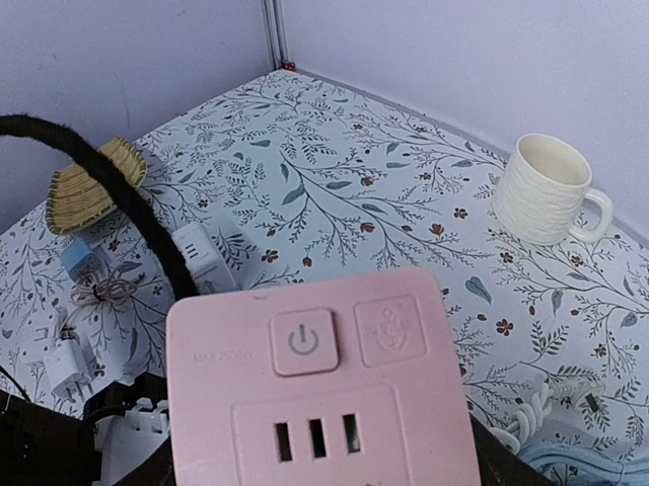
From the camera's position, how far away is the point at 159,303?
31.6 centimetres

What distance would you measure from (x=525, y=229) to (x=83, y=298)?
489mm

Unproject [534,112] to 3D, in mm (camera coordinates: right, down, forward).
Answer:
(279, -172, 383)

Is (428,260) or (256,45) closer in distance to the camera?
(428,260)

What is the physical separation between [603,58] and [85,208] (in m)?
0.70

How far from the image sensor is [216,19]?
0.57 m

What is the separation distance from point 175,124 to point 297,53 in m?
0.31

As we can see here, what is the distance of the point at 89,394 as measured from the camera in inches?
9.89

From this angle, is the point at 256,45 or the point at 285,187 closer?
the point at 285,187

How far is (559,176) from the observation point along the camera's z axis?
31.8 cm

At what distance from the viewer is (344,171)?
16.75 inches

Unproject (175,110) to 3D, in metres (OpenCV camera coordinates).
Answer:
(-0.306, -0.266, 0.625)

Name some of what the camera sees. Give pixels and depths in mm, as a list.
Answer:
- pink plug block (325, 385): 52 mm

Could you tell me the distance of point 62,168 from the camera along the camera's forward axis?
19.76 inches

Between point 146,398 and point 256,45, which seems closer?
point 146,398

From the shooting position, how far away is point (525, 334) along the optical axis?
26.7 centimetres

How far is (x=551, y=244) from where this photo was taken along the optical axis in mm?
320

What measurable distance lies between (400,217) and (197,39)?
0.54m
